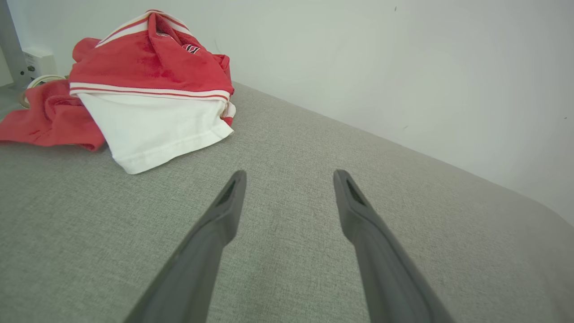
### Teleop here, how wide is the garment located at (150, 82) so I can set the jaws?
Best guess: 18.2 cm.

### what depth is the garment located at (150, 82) at
The camera is 25.3 cm from the garment located at (150, 82).

